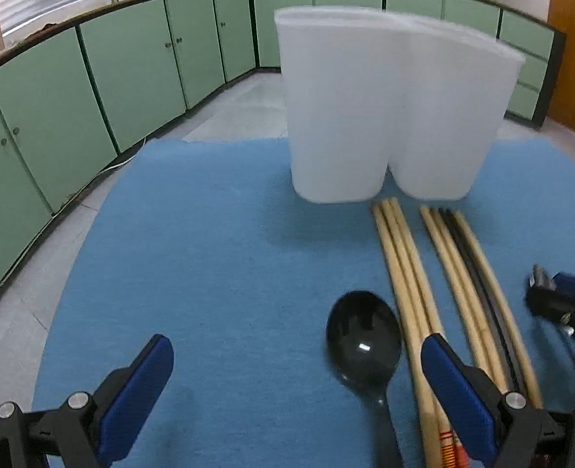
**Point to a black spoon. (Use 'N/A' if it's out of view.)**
(365, 351)

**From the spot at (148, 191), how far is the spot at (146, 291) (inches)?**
About 4.2 in.

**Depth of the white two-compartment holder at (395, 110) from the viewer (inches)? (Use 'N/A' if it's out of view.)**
About 5.9 in.

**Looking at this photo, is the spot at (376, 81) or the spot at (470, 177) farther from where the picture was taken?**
The spot at (470, 177).

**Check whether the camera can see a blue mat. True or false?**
True.

